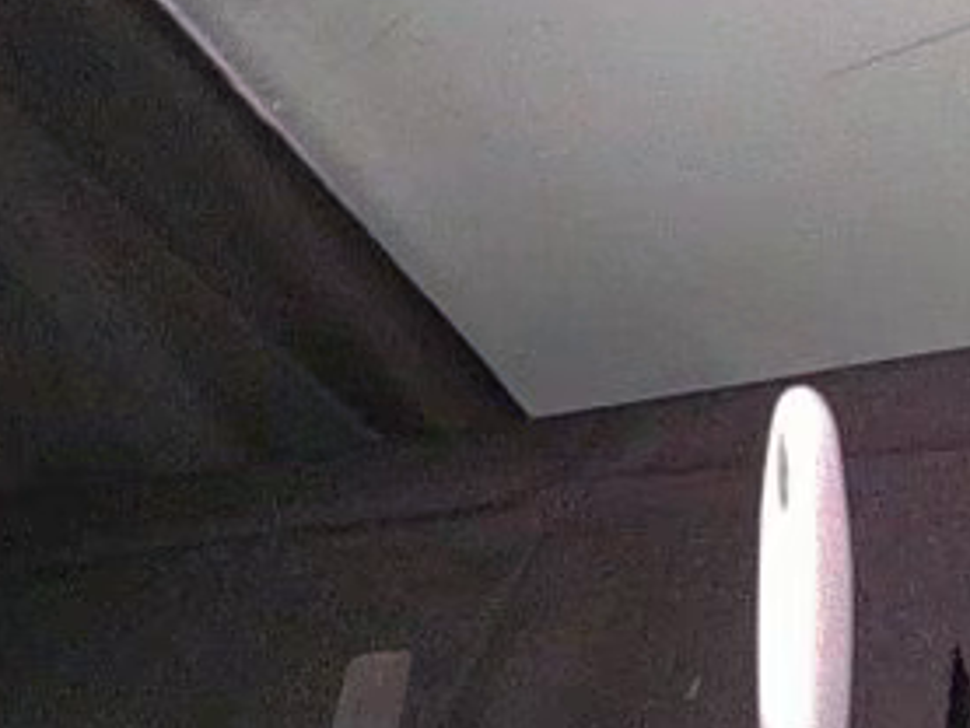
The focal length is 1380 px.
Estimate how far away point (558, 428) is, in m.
0.541
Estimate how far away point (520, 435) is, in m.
0.557
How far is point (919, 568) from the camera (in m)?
0.380
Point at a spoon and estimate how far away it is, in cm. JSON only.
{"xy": [800, 656], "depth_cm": 16.7}
